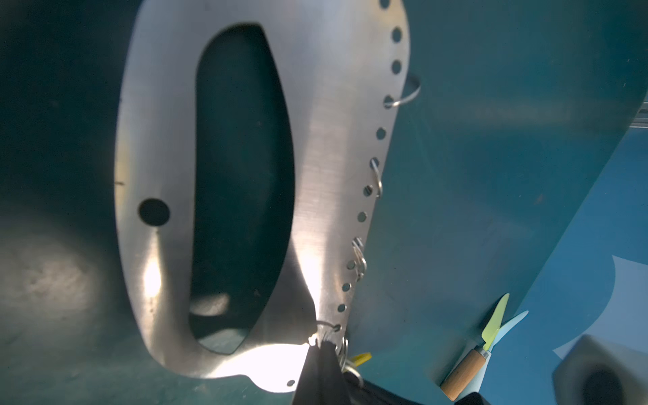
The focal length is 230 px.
(1) What margin of depth does point (437, 315) have over point (402, 51)? (in cm) A rough figure will do.
Solution: 14cm
(2) What margin of depth does point (266, 257) have over point (162, 152)? (in cm) A rough figure will do.
Solution: 3cm
(3) Of point (65, 272) and point (201, 282), which has the smaller depth?
Solution: point (65, 272)
(4) Can you tell how far point (311, 29) is from the camera? (in cm) A rough figure will do.
Solution: 7cm
